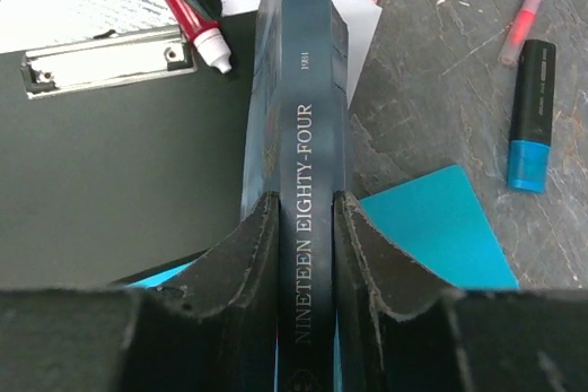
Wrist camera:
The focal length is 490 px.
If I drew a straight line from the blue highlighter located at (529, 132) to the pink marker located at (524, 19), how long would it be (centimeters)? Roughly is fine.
8 cm
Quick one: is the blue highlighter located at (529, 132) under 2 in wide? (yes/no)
Yes
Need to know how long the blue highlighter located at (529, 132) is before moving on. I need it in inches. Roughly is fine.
4 in
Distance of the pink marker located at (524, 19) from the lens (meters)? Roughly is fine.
0.34 m
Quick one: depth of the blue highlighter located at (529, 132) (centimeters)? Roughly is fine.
32 cm
